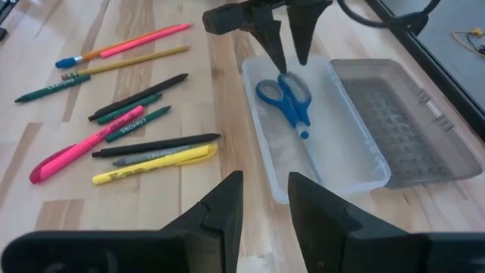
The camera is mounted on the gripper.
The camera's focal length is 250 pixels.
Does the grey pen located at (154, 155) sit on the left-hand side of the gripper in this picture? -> Yes.
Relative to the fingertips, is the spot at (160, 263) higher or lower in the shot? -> Lower.
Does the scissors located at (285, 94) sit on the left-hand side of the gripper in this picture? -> No.
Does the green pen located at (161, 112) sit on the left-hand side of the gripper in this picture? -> Yes.
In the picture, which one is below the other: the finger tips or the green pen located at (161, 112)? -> The finger tips.
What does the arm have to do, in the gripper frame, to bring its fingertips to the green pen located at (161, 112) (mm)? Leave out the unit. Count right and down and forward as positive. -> (-118, 25, 214)
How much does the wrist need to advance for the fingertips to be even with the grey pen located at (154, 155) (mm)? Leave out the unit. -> 163
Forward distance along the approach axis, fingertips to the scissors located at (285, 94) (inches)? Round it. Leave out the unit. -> 10
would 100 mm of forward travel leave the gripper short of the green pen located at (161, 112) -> Yes.
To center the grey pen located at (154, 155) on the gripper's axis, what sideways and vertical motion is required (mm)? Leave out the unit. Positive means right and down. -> (-114, 62)
